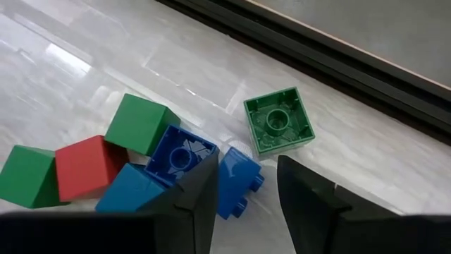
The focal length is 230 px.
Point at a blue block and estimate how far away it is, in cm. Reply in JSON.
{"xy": [182, 150], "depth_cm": 13.7}
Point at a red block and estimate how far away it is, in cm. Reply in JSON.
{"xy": [91, 161], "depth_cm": 13.8}
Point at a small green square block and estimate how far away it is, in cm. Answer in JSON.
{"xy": [280, 127], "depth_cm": 14.1}
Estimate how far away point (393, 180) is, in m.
0.141
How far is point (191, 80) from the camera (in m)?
0.176
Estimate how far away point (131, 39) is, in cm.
19.3
